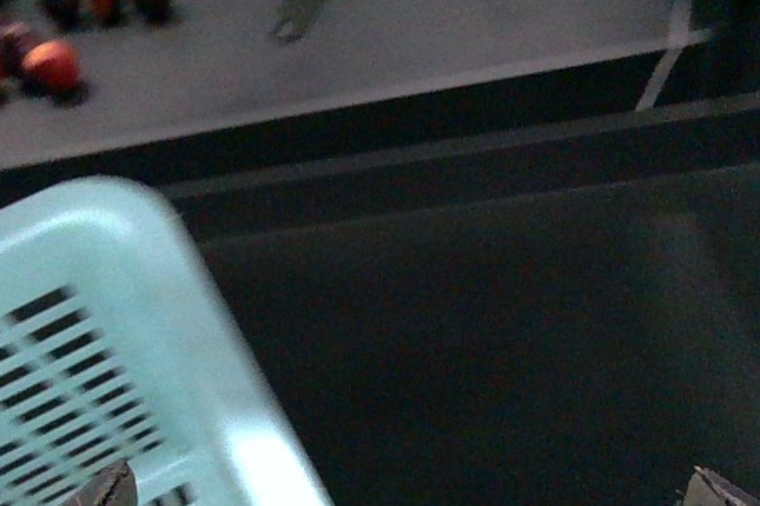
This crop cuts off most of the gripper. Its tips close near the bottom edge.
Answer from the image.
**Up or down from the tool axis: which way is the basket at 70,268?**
Down

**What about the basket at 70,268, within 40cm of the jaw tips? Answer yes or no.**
Yes

